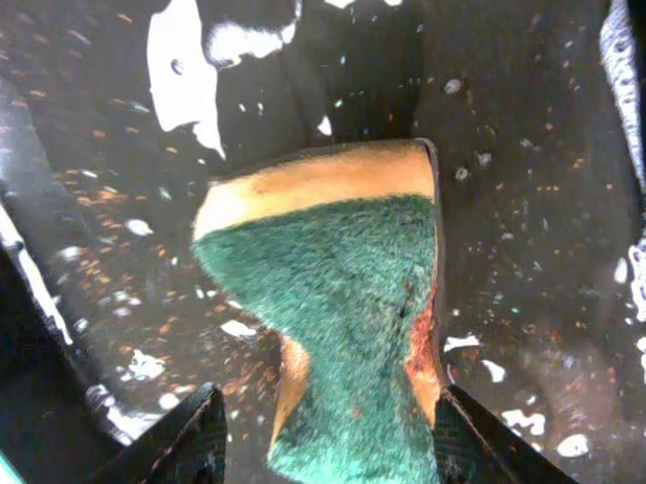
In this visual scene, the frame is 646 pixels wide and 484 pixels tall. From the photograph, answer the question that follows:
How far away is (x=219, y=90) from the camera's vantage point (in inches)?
4.69

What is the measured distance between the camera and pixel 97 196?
13.4cm

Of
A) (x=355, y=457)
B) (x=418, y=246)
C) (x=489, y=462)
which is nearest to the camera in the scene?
(x=489, y=462)

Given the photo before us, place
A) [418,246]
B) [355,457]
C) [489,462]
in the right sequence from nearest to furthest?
[489,462]
[418,246]
[355,457]

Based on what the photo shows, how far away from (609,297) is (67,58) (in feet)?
0.53

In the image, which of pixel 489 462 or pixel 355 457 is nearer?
pixel 489 462

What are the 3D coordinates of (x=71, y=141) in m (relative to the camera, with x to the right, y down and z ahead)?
(-0.070, -0.028, 0.129)

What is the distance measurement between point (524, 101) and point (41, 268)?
0.485 ft

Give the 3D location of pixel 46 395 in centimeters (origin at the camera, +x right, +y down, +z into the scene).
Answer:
(-8.4, 4.7, 14.0)

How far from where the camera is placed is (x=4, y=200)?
13.7 cm

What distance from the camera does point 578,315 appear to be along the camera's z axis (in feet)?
0.43

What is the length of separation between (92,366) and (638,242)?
0.561 ft

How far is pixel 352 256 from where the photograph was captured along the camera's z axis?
105 millimetres

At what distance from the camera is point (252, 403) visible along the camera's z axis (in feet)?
0.52

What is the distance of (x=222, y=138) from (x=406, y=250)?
0.06 m

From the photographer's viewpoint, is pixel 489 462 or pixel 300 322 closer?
pixel 489 462

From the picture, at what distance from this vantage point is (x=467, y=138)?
0.12 meters

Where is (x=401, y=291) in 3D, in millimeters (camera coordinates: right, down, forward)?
(18, 12, 108)

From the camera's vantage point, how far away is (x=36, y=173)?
0.13m

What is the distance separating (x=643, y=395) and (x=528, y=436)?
0.04 metres

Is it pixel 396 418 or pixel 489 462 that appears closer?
pixel 489 462

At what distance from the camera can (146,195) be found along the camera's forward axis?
0.13 metres

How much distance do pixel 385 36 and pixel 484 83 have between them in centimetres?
2.7
